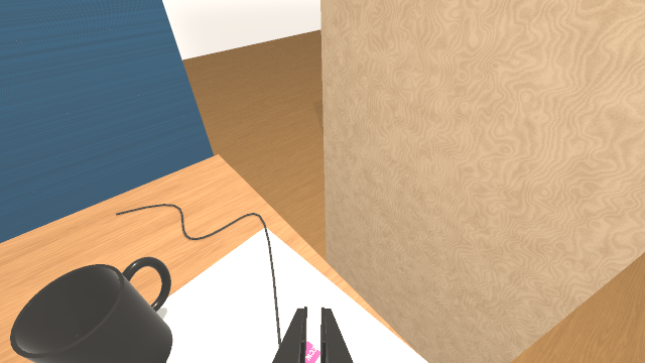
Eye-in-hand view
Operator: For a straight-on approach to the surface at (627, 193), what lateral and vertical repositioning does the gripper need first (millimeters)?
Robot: right 382 and up 37
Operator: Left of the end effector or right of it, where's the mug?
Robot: left
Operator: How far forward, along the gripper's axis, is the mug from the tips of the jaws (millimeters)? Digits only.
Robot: 156
